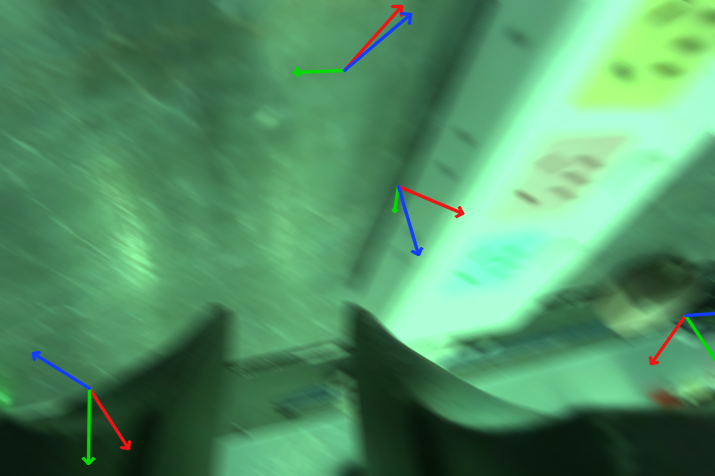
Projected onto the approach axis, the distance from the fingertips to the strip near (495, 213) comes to 2.0 cm.
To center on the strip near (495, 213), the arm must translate right.
